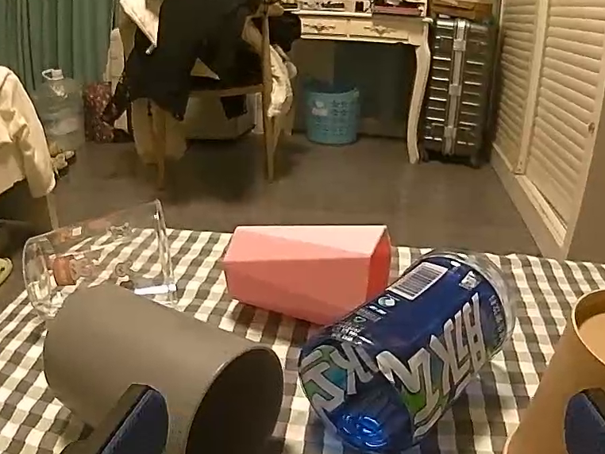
closer to camera (the blue cup seen at [407, 352] vs the pink cup seen at [308, 269]) ... blue cup
estimated width of the blue cup seen at [407, 352] (millimeters) ... 60
